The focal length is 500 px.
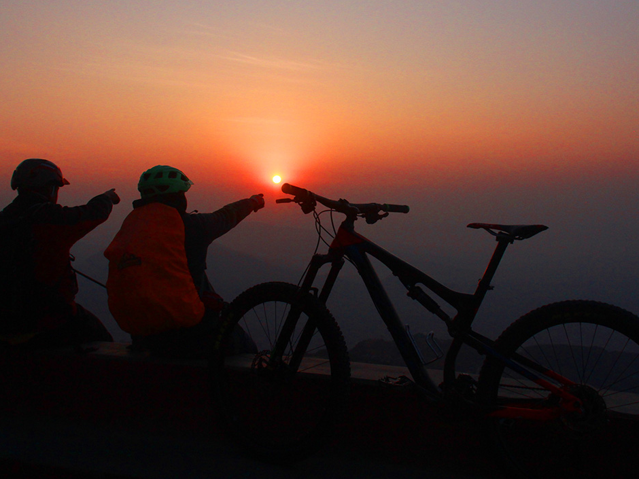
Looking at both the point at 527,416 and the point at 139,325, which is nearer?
the point at 527,416

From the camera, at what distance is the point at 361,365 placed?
3.17 m

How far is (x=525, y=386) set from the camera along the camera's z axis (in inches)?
90.1

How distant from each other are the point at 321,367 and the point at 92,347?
1.68 meters

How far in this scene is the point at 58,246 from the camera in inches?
139

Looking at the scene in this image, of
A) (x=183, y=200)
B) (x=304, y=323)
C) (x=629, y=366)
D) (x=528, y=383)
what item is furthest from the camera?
(x=183, y=200)

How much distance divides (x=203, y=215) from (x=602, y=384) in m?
2.64

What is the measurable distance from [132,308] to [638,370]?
8.81 ft

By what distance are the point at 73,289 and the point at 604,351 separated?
11.3ft

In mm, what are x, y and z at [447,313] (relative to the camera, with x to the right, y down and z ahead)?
(620, 359, 2376)

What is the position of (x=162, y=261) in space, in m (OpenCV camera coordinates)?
(-0.95, 0.13, 3.07)

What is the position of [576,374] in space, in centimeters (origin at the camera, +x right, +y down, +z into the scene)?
(122, 64, 229)

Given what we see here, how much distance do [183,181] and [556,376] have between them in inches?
104

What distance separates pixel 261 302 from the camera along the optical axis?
9.34 ft

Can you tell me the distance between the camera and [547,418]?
2.13 meters

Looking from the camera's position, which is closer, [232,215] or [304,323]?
[304,323]

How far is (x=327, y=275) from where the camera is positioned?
2.70 m

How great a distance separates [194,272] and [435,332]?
1.87 meters

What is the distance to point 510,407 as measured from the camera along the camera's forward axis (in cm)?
221

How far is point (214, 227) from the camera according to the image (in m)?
3.52

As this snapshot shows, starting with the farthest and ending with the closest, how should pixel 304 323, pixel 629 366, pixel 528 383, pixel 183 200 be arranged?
pixel 183 200, pixel 304 323, pixel 528 383, pixel 629 366

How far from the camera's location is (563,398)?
2.11 m

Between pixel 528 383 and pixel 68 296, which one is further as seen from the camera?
pixel 68 296
